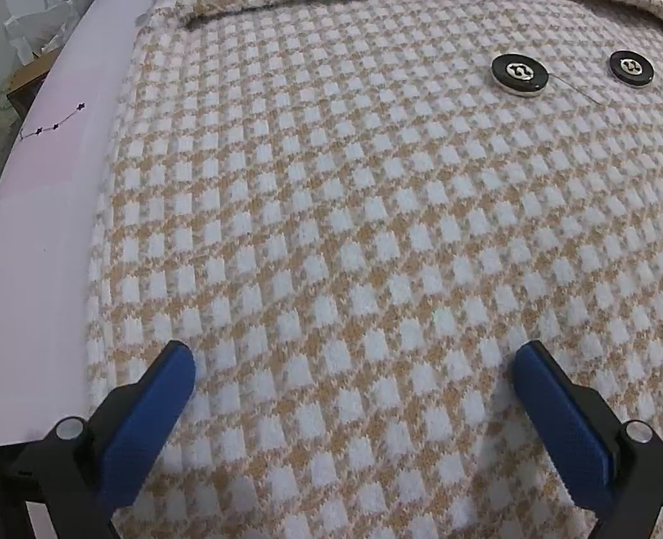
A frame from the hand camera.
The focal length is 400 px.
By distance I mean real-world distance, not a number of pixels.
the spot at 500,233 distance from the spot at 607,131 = 8 centimetres
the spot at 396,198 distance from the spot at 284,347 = 6 centimetres
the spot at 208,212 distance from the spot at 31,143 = 14 centimetres
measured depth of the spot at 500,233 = 12 centimetres
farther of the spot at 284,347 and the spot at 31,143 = The spot at 31,143
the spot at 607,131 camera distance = 13 centimetres
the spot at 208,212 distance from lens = 13 centimetres
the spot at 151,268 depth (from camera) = 12 centimetres
